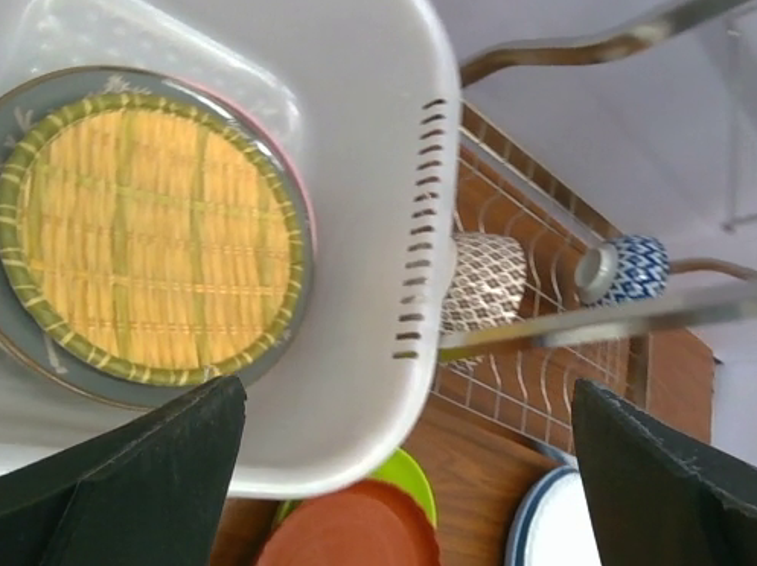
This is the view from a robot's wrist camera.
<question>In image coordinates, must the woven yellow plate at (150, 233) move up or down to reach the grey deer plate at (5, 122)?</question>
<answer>up</answer>
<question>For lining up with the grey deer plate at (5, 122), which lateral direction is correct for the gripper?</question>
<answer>left</answer>
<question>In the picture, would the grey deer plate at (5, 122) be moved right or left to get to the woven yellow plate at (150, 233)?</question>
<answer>right</answer>
